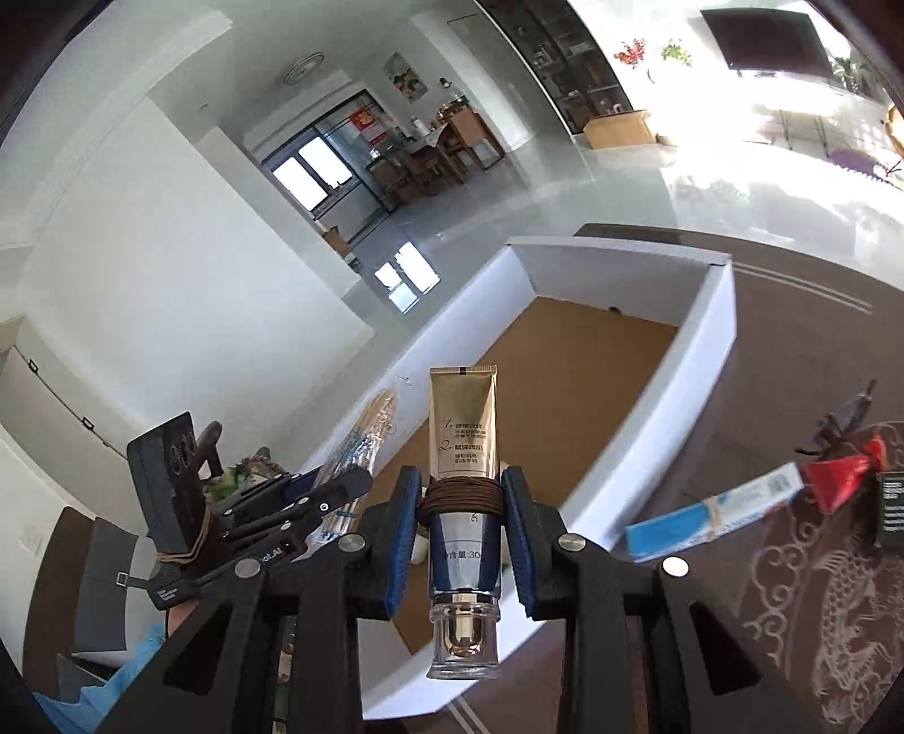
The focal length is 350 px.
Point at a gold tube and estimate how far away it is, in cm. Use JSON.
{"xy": [463, 393], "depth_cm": 13.2}
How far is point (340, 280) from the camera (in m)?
3.038
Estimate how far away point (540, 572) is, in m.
0.071
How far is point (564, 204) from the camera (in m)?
1.947
